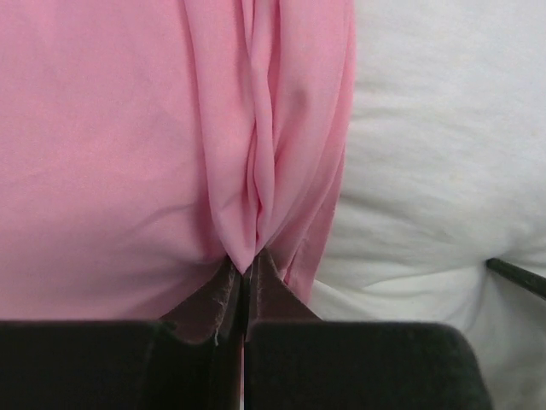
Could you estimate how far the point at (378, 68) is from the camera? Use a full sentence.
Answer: The camera is separated from the point at (378, 68) by 0.128 m.
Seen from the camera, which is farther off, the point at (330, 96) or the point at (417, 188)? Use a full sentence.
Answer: Of the pair the point at (330, 96) and the point at (417, 188), the one farther out is the point at (417, 188).
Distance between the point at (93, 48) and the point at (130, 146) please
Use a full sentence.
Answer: The real-world distance between the point at (93, 48) and the point at (130, 146) is approximately 0.031 m.
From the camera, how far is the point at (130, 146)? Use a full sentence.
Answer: The camera depth at the point at (130, 146) is 0.117 m.
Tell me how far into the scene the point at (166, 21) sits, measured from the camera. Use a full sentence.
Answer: The camera is separated from the point at (166, 21) by 0.112 m.
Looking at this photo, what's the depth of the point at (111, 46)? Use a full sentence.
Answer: The point at (111, 46) has a depth from the camera of 0.112 m.
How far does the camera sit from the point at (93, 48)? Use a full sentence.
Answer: The distance between the camera and the point at (93, 48) comes out to 0.112 m.
